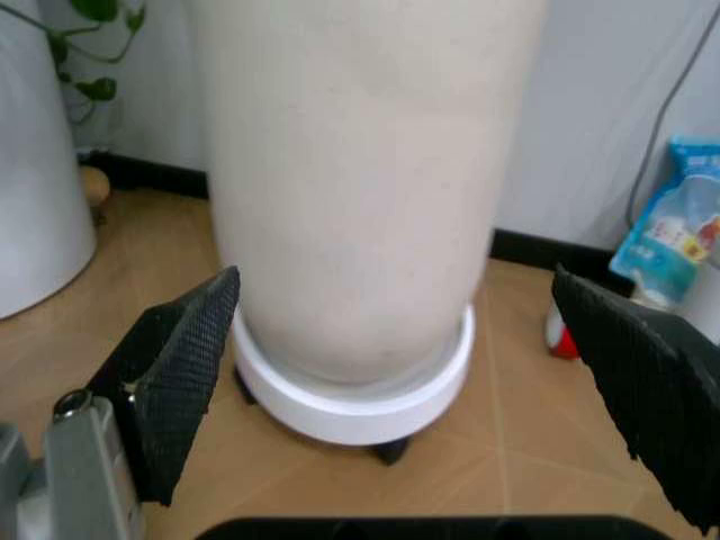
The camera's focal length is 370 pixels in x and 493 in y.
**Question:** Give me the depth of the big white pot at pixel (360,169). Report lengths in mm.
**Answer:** It's 324 millimeters away.

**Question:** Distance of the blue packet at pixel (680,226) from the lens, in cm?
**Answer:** About 63.8 centimeters from the camera.

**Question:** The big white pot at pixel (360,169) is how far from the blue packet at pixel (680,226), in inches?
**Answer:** About 26.1 inches, straight-line.

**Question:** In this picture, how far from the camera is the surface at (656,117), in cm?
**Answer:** Maybe 72.0 centimeters.

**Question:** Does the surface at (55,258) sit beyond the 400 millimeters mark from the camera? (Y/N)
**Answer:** Y.

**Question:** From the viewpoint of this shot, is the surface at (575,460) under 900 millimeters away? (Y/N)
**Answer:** Y.

